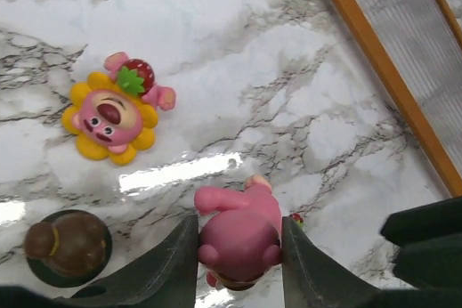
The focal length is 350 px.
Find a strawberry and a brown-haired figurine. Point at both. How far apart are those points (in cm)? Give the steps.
Strawberry: at (135, 77), depth ≈ 19.9 cm
Brown-haired figurine: at (68, 243), depth ≈ 16.7 cm
Gap across the image ≈ 9.2 cm
Depth gap = 19.9 - 16.7 = 3.2 cm
Straight-line distance = sqrt(gap across the image^2 + depth gap^2) = sqrt(9.2^2 + 3.2^2) = 9.7 cm
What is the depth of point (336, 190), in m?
0.335
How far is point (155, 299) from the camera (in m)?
0.070
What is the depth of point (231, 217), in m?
0.143
